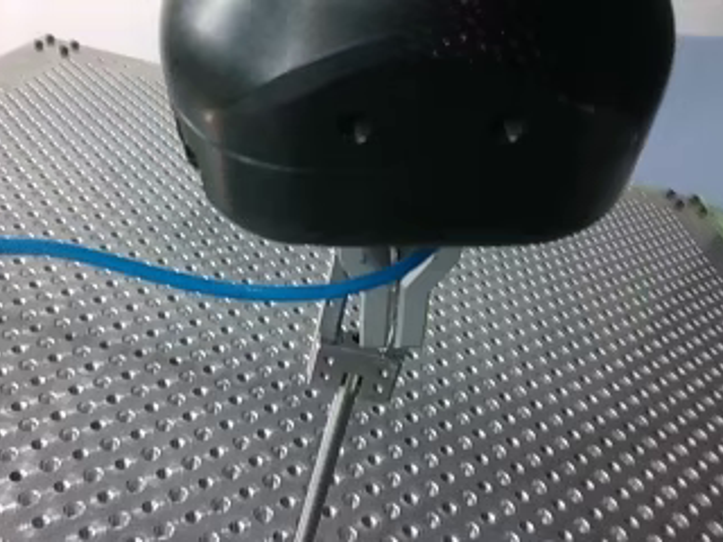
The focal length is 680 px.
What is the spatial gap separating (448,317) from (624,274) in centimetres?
22.2

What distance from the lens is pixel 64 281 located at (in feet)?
1.417

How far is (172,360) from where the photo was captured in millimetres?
394

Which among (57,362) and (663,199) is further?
(663,199)

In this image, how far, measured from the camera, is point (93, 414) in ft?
1.125

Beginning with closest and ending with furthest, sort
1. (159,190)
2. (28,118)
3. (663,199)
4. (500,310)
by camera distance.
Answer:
1. (500,310)
2. (159,190)
3. (28,118)
4. (663,199)

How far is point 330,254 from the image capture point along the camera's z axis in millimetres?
540

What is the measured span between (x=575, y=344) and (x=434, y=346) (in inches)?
4.61

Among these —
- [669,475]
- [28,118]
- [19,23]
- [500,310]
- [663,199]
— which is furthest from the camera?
[19,23]

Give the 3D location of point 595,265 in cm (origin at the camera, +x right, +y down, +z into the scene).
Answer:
(21.3, -0.5, 63.4)

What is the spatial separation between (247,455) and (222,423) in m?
0.026

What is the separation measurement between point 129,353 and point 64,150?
0.912 feet

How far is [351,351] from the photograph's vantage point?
0.231 metres

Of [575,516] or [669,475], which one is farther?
[669,475]

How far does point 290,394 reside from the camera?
39.0 centimetres

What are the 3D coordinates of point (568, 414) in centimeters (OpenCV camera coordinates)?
(13.1, 9.1, 43.9)

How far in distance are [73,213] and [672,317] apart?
1.588 feet

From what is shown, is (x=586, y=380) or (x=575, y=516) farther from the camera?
(x=586, y=380)

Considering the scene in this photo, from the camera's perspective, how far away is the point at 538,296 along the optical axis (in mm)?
558

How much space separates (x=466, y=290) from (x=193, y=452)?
27.4cm

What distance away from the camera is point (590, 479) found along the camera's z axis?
389mm

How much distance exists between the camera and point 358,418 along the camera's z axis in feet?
1.280

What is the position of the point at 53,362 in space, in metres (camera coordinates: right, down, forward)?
(-0.168, 0.050, 0.368)
